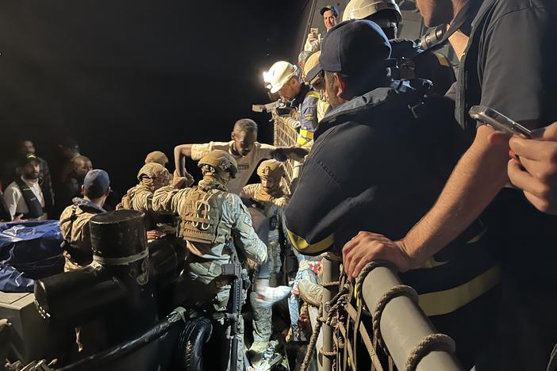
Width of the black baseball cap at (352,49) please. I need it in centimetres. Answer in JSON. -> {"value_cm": 17.7}
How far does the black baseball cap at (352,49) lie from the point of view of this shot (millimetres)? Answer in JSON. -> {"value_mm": 1428}
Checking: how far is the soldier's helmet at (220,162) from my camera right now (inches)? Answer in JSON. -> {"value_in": 113.4}
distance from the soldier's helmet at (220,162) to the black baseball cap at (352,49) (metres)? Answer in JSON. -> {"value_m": 1.599}
